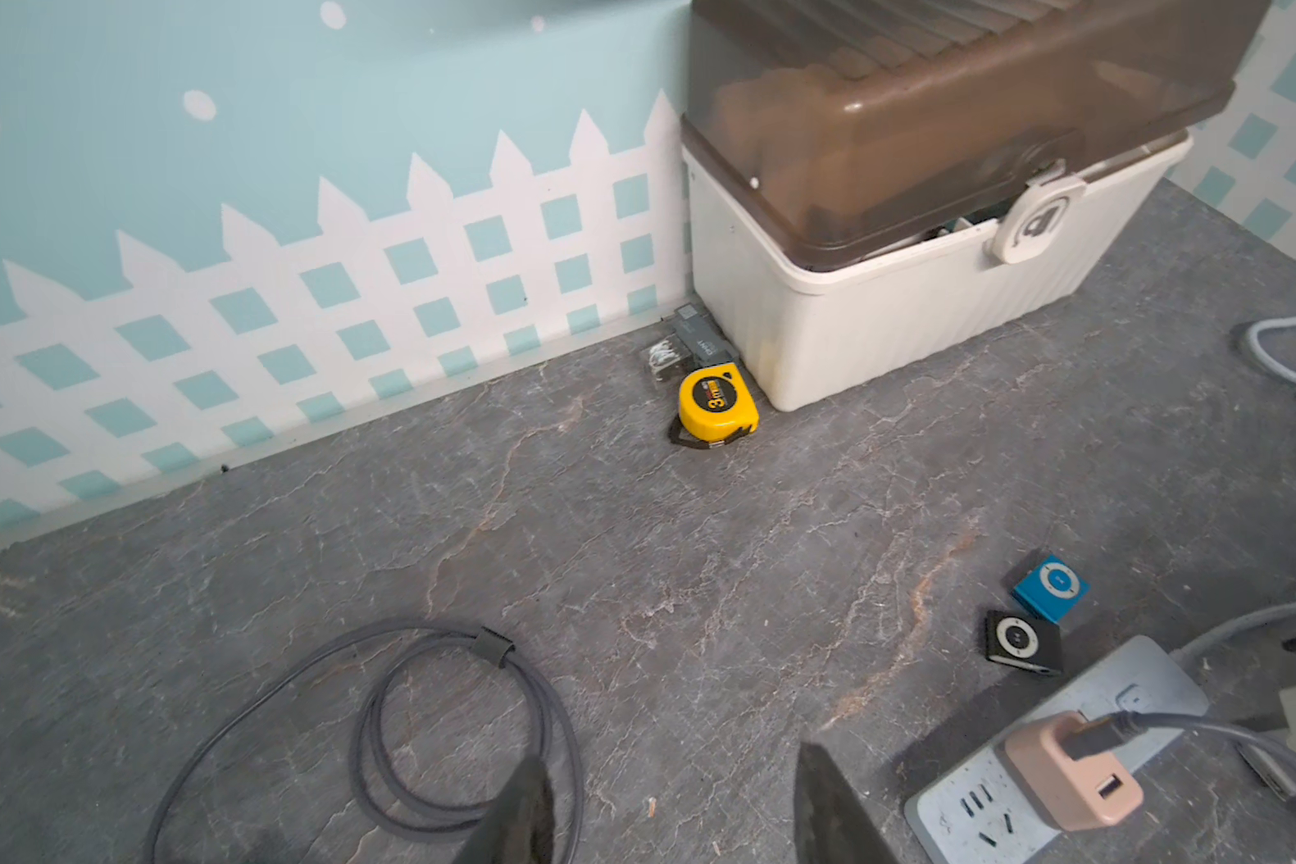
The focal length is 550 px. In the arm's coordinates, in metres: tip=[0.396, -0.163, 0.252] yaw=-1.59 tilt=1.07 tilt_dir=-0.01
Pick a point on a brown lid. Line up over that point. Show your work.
Brown lid: at (872, 117)
Where the gripper would land: (678, 851)
Gap right in the image ≈ 0.102 m
Gap up in the image ≈ 0.275 m
Image right, in the arm's axes = (cos(yaw), sin(yaw)) = (cos(-1.59), sin(-1.59)) = (-0.019, -1.000)
Image up, in the arm's axes = (-sin(yaw), cos(yaw)) = (1.000, -0.019)
Move = gap right × image right + gap up × image up = 0.102 × (-0.019, -1.000) + 0.275 × (1.000, -0.019) = (0.273, -0.107) m
Goal = tip + move = (0.396, -0.163) + (0.273, -0.107) = (0.669, -0.270) m
Distance to move = √(0.273² + (-0.107)²) = 0.293 m
Lined up before the move (within 0.02 m)? 0.293 ≥ 0.02, so no
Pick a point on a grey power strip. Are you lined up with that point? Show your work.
Grey power strip: at (976, 821)
Where the gripper would land: (678, 851)
Gap right in the image ≈ 0.150 m
Gap up in the image ≈ 0.010 m
Image right, in the arm's axes = (cos(yaw), sin(yaw)) = (cos(-1.59), sin(-1.59)) = (-0.019, -1.000)
Image up, in the arm's axes = (-sin(yaw), cos(yaw)) = (1.000, -0.019)
Move = gap right × image right + gap up × image up = 0.150 × (-0.019, -1.000) + 0.010 × (1.000, -0.019) = (0.007, -0.150) m
Goal = tip + move = (0.396, -0.163) + (0.007, -0.150) = (0.403, -0.313) m
Distance to move = √(0.007² + (-0.150)²) = 0.150 m
Lined up (within 0.02 m)? 0.150 ≥ 0.02, so no
